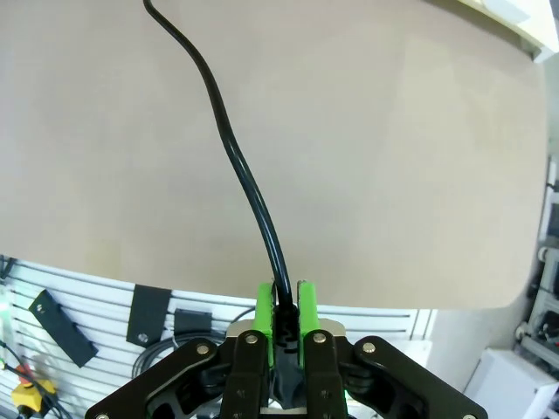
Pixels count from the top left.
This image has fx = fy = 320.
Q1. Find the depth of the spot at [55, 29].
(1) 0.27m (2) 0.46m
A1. (1)

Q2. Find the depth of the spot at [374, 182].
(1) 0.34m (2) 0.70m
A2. (1)

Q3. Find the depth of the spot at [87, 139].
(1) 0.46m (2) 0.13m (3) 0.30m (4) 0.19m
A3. (3)

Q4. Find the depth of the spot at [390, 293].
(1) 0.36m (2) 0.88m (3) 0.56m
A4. (1)

